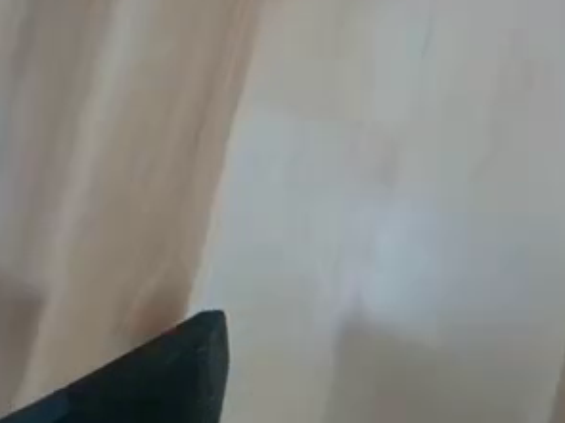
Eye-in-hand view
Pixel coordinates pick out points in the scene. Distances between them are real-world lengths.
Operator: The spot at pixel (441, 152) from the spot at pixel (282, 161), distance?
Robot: About 3.9cm
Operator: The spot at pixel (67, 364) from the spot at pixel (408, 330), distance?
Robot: About 9.3cm
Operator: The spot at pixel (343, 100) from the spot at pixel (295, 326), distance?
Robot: About 5.5cm
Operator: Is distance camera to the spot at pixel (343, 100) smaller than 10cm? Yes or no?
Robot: No
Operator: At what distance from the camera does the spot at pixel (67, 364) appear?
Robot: About 17.1cm
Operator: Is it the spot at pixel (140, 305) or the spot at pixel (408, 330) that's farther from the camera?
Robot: The spot at pixel (140, 305)
